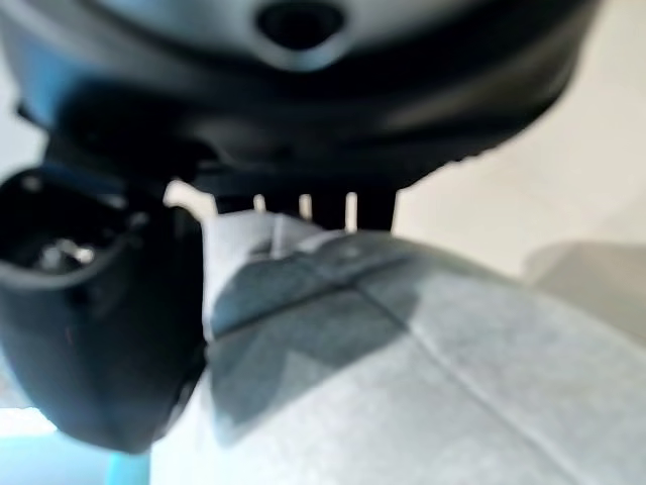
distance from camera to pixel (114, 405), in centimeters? 6.4 centimeters
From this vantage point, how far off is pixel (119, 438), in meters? 0.070 meters
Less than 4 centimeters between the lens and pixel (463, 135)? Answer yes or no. no
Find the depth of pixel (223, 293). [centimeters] 9.2 centimeters
